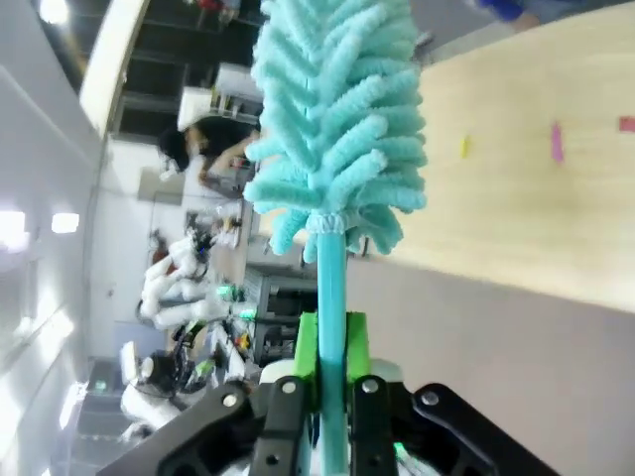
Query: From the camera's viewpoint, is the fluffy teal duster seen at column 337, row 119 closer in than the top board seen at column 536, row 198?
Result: yes
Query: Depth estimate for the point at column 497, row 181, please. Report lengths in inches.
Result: 9.8in
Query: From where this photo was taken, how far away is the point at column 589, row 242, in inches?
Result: 7.0in
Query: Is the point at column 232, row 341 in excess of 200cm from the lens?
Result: yes
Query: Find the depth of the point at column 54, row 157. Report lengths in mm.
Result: 2933mm
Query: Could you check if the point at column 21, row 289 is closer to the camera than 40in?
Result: no
